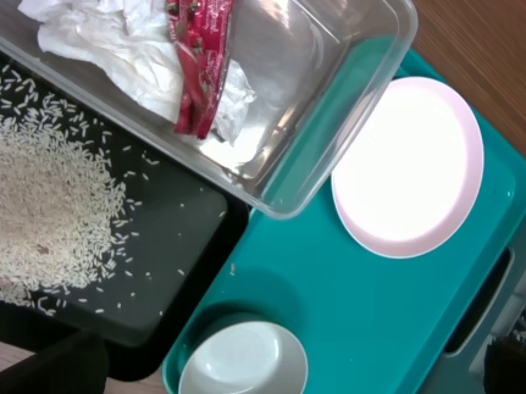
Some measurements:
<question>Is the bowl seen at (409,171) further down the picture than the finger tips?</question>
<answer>No.</answer>
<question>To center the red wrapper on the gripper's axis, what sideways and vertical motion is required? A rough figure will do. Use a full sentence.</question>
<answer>Before approaching the red wrapper, the arm must first move 7 cm left and 8 cm up.</answer>
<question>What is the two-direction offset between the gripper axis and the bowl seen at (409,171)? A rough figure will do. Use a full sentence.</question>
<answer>The in-plane displacement from the gripper axis to the bowl seen at (409,171) amounts to 12 cm right and 8 cm down.</answer>
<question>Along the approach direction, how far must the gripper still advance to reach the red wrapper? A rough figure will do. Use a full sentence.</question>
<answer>The along-axis distance from the fingertips to the red wrapper works out to 25 cm.</answer>
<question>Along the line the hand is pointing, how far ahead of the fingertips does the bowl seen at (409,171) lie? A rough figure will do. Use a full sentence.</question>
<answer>Projected onto the approach axis, the distance from the fingertips to the bowl seen at (409,171) comes to 33 cm.</answer>
